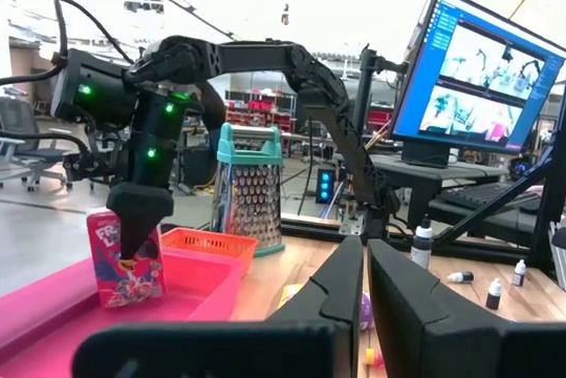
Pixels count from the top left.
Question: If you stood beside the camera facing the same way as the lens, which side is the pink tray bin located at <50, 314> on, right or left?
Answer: left

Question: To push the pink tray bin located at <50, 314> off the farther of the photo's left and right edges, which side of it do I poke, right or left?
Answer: left

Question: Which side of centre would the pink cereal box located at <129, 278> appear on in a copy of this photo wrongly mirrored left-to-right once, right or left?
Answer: right

